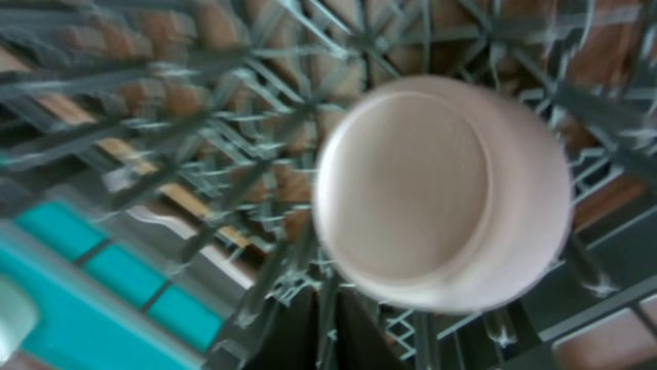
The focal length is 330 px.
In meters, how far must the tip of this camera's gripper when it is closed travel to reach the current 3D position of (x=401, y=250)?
0.06

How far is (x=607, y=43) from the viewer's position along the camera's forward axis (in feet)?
0.57

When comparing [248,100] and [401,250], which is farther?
[248,100]

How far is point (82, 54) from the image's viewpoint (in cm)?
24.0

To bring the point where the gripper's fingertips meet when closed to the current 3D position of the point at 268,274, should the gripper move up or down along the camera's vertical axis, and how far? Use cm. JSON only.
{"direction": "down", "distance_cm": 3.2}

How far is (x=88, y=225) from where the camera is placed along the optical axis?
23.5 cm

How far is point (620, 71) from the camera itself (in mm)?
179

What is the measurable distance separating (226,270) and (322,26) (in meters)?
0.20

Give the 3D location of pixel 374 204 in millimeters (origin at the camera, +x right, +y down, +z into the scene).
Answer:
(22, 9, 151)

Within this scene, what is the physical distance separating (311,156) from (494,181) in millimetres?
137

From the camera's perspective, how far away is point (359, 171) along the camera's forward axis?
153 millimetres

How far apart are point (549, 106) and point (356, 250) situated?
0.466ft

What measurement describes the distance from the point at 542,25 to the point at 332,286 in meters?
0.23

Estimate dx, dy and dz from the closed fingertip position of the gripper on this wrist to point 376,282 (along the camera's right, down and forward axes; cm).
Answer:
(2.2, 0.8, 5.1)

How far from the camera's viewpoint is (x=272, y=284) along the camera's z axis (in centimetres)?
24.1

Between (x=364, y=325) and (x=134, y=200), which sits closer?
(x=364, y=325)

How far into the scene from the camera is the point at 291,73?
21.7 cm

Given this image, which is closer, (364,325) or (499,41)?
(364,325)

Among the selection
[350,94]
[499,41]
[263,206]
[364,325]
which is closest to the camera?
[364,325]

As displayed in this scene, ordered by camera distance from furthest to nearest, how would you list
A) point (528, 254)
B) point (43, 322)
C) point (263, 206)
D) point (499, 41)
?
point (43, 322) > point (263, 206) > point (499, 41) > point (528, 254)

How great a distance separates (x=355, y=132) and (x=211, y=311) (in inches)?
7.29

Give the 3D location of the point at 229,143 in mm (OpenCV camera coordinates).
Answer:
(-71, -30, 247)

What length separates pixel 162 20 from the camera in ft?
0.72

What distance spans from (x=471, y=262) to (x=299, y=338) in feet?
0.29

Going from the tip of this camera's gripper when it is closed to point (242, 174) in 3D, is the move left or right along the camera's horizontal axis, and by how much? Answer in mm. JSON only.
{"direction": "left", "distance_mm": 64}

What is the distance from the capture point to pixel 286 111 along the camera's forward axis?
22.7cm

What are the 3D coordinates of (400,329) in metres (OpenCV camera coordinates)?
(0.066, 0.129, 0.293)
